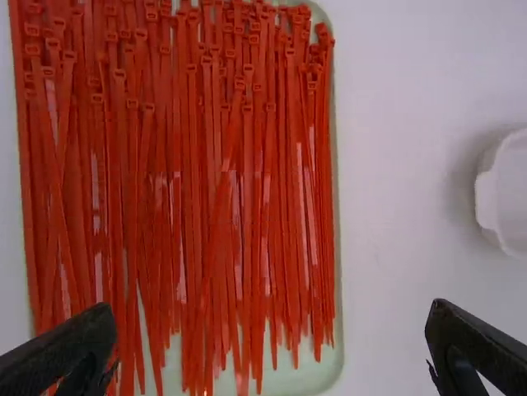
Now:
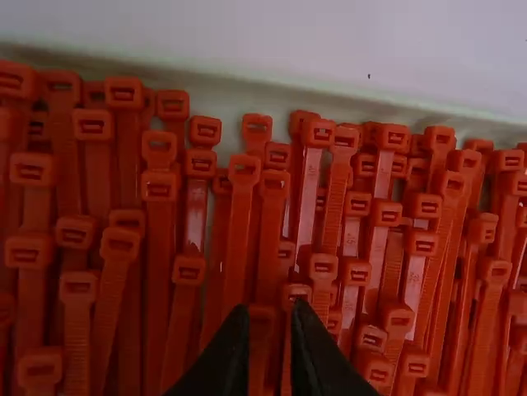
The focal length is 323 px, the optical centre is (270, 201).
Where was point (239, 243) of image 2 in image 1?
[182, 39]
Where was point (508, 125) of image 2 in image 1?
out of view
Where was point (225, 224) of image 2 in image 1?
[177, 35]
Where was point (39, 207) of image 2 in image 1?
[112, 24]
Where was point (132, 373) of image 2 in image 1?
[149, 85]
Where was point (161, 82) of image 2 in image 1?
out of view
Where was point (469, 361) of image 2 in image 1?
[287, 94]
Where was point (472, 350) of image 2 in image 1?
[287, 89]
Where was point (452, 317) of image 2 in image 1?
[277, 76]
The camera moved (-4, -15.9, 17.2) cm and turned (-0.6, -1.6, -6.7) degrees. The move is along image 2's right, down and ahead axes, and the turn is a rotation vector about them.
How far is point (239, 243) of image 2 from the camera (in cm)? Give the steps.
In image 1: (182, 39)
Lens distortion: small
Corrected for the turn = (182, 39) rotated by (0.6, 1.6, 6.7) degrees = (211, 27)
Disparity in y = 27 - 243 = -216 px
Pixels from centre = 27 - 201 = -174 px
Depth = (focal length * move down - pixels from centre * move ahead) / disparity = (323 * (-15.9) - (-174) * 17.2) / (-216) = (-5135.7 - (-2992.8)) / (-216) = -2142.9 / (-216) = 9.9 cm
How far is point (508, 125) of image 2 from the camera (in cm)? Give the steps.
In image 1: out of view, so can't triangulate
Depth by eye: about 12.4 cm
